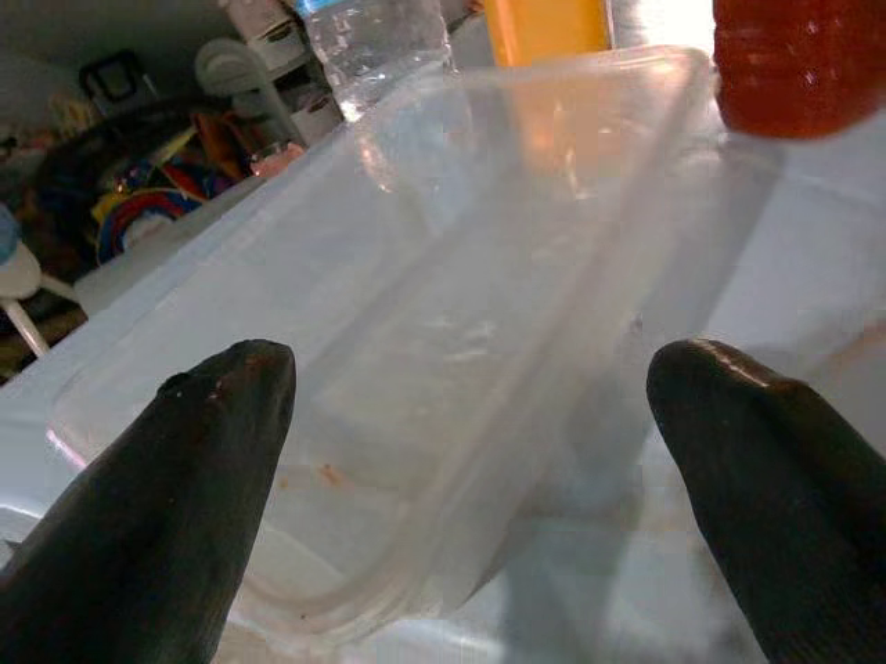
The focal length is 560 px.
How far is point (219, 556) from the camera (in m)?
0.07
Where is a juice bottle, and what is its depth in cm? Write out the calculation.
Location: (530, 31)
Edge pixels: (490, 33), (609, 33)
Span in pixels = 609 - 490 = 119 px
Physical span: about 5.1 cm
Depth = focal length * physical span / span in pixels = 560 * 5.1 / 119 = 24.0 cm
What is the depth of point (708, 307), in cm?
15.6
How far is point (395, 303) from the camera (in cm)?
20.8
